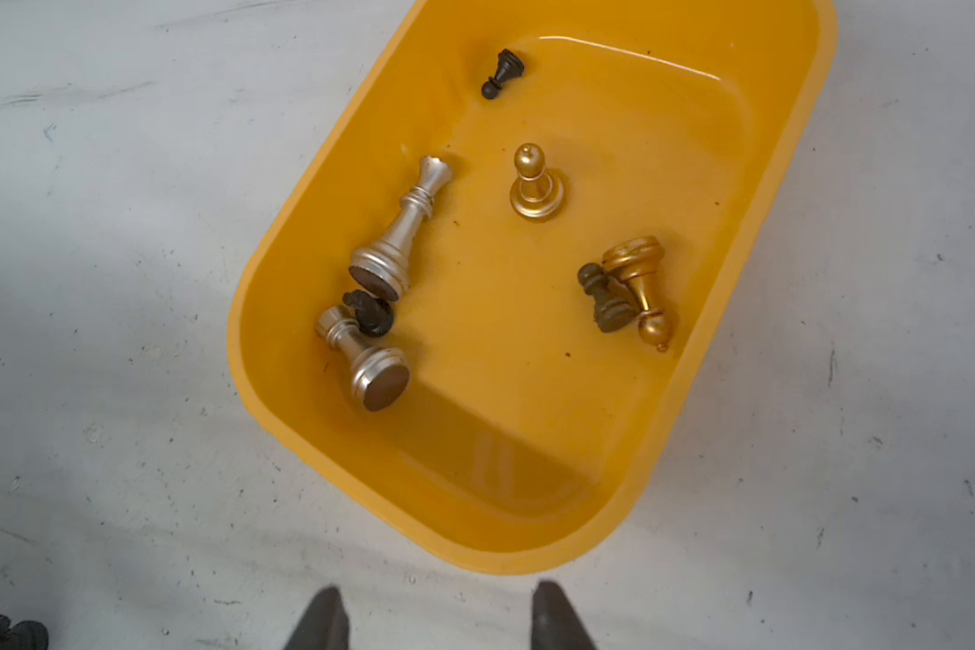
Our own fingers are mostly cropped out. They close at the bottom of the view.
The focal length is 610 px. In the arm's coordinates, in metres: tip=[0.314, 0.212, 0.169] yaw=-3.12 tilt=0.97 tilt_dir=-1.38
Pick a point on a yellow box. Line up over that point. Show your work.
Yellow box: pixel (537, 549)
Spot straight below the gripper: (533, 621)
Offset right in the picture ≈ 0.008 m
Offset up in the picture ≈ 0.017 m
Picture right, in the arm's axes = (cos(yaw), sin(yaw)) = (cos(-3.12), sin(-3.12)) = (-1.000, -0.022)
Picture up, in the arm's axes = (-sin(yaw), cos(yaw)) = (0.022, -1.000)
Move = offset right × picture right + offset up × picture up = 0.008 × (-1.000, -0.022) + 0.017 × (0.022, -1.000) = (-0.008, -0.017) m
Target = tip + move = (0.314, 0.212) + (-0.008, -0.017) = (0.306, 0.195) m
Length of the move = √((-0.008)² + (-0.017)²) = 0.019 m
Lined up to begin with (within 0.02 m)? 0.019 < 0.02, so yes
